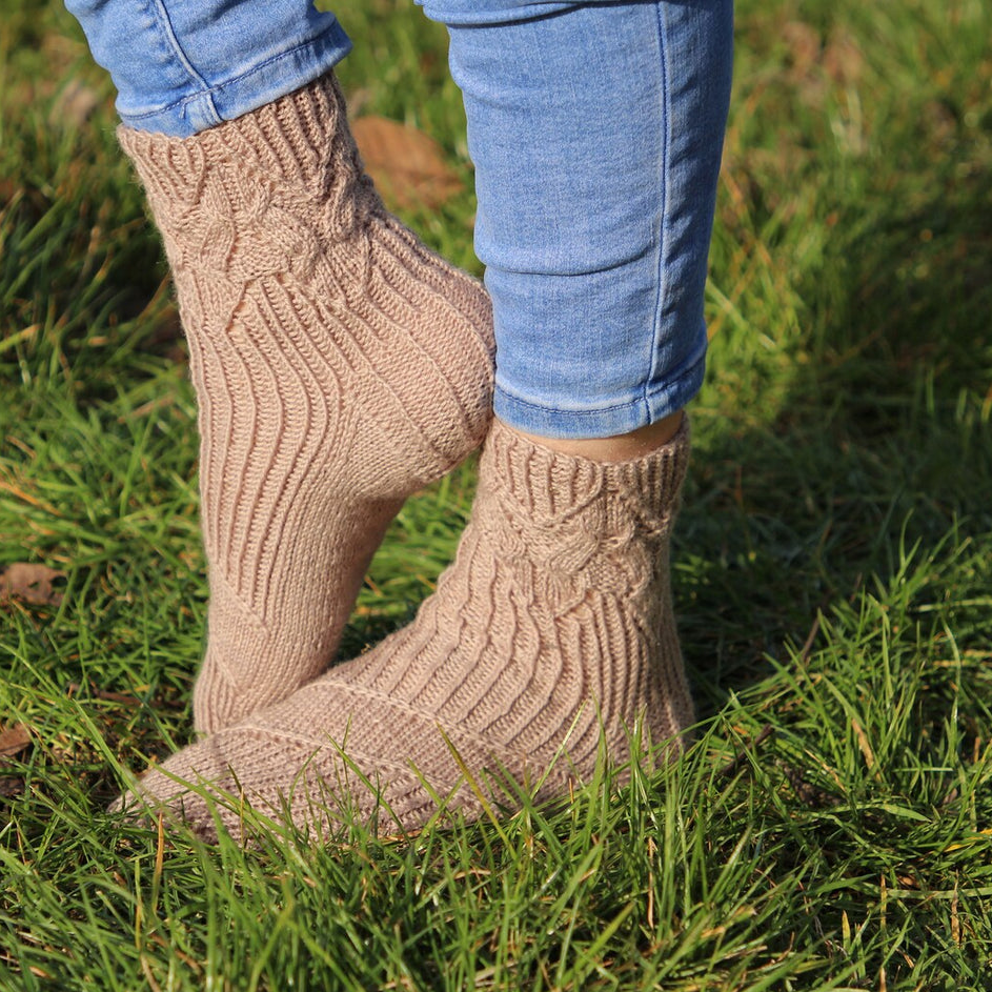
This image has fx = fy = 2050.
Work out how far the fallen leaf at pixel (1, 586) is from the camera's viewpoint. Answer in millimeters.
About 1069 millimeters
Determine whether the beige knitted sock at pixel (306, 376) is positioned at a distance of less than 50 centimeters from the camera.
No
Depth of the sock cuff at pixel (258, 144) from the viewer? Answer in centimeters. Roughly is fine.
About 80 centimeters
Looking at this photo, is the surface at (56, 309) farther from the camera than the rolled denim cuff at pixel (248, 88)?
Yes
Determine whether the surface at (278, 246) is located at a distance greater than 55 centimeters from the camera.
Yes
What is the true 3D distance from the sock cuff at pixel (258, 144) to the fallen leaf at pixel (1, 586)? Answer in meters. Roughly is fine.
About 0.36 meters
